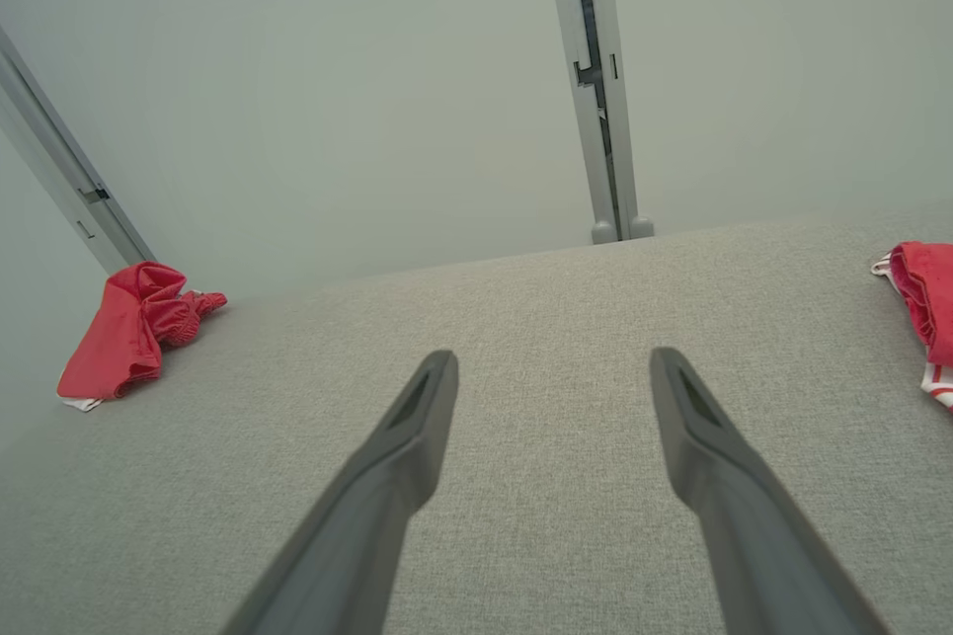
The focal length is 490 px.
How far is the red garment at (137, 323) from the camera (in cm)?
50.5
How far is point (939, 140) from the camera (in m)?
0.711
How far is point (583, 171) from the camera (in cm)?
84.5
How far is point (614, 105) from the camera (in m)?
0.780
